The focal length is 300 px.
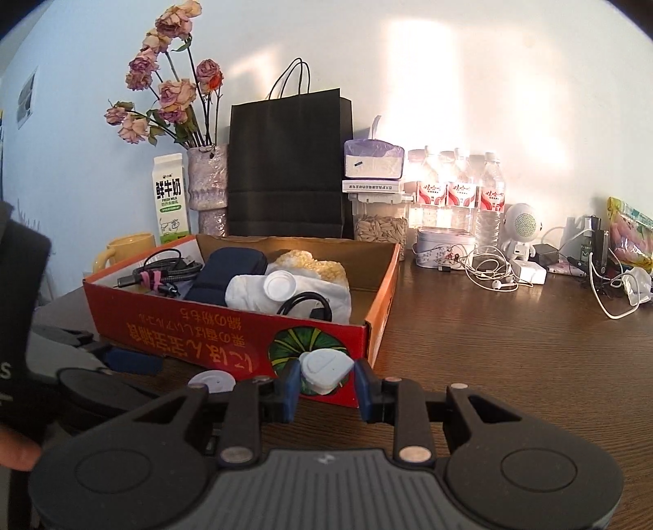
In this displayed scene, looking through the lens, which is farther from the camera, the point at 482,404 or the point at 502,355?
the point at 502,355

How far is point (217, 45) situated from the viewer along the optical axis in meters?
0.572

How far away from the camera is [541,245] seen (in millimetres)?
537

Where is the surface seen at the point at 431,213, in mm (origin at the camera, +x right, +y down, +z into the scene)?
(208, -163, 571)

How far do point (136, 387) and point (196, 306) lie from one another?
0.099 metres

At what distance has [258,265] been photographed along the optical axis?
314 millimetres

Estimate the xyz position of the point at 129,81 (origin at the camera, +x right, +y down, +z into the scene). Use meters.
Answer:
(-0.469, -0.504, 0.465)

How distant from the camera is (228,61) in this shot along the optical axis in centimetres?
58.7

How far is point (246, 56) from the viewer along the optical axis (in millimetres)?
572

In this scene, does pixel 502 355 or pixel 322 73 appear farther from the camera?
pixel 322 73

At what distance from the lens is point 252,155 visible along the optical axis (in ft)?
1.867

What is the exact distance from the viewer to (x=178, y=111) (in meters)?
0.481

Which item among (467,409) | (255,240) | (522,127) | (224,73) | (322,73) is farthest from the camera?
(224,73)

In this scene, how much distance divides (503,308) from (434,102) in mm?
449

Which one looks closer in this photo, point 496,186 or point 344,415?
point 344,415

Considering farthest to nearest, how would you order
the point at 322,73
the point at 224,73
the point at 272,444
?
1. the point at 224,73
2. the point at 322,73
3. the point at 272,444

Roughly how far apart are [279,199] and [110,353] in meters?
0.470

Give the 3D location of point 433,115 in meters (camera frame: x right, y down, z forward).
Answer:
(0.222, -0.376, 0.529)

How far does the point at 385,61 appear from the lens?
0.506m

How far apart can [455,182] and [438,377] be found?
44.9 centimetres

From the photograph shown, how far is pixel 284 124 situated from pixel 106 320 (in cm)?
47.4

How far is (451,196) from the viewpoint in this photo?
54.5 centimetres

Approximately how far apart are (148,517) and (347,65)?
29.18 inches
